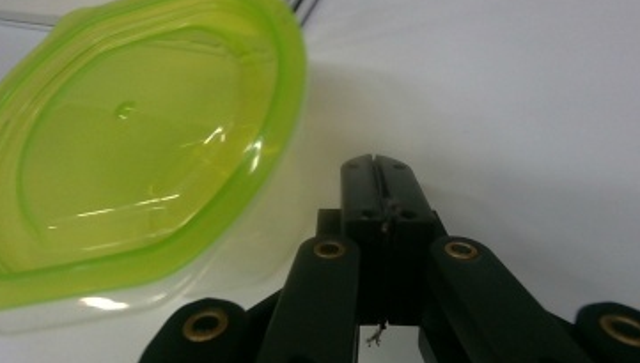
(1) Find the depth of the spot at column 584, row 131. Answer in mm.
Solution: 129 millimetres
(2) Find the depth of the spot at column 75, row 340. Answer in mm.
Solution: 143 millimetres
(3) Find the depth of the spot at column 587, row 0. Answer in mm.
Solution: 155 millimetres
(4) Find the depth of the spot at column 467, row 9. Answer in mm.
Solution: 170 millimetres
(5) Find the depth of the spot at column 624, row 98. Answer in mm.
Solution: 130 millimetres
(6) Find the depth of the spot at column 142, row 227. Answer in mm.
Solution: 137 millimetres
